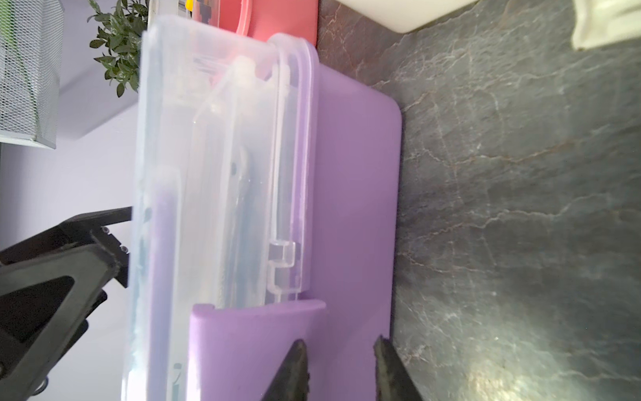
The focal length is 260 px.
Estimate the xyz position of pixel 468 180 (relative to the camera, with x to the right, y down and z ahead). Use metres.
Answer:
(0.071, -0.009, 0.122)

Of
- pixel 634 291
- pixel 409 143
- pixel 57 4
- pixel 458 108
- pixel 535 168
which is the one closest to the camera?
pixel 634 291

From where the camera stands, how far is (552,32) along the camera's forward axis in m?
0.10

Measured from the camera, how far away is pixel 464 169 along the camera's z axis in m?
0.12

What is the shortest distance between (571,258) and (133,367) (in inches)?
6.67

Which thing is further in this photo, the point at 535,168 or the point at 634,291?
the point at 535,168

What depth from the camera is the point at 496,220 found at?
110 mm

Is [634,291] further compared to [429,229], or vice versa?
[429,229]

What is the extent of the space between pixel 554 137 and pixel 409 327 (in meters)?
0.11

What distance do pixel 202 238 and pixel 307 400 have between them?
0.07 m

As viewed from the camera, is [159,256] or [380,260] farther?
[380,260]

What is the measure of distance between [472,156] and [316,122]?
0.07 meters

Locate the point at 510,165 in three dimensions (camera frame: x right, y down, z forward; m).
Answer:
(0.080, -0.014, 0.107)

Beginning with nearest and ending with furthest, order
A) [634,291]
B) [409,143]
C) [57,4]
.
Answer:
1. [634,291]
2. [409,143]
3. [57,4]

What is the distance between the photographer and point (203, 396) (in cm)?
8.9

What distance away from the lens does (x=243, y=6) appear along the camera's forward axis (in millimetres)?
222

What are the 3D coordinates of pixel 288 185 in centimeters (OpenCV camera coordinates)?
(-1.3, -0.6, 11.4)

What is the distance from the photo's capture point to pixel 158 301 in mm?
104

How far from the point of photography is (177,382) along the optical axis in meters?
0.11

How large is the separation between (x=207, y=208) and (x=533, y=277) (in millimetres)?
131

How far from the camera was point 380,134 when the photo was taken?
146mm

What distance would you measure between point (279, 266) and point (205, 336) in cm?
3.4

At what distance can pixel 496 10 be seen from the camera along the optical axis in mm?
115
